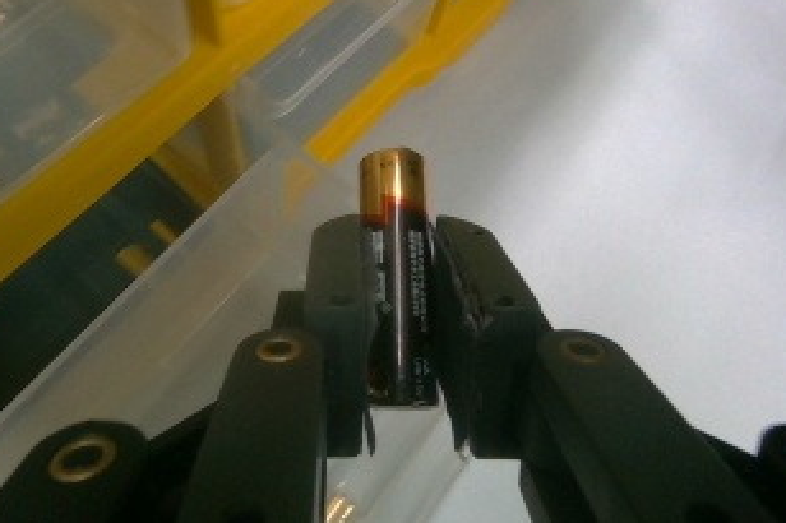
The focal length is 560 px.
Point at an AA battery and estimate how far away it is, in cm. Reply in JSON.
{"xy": [394, 233], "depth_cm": 9.3}
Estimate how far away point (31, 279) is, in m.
0.205
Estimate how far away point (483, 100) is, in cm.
27.3
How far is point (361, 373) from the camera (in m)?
0.077
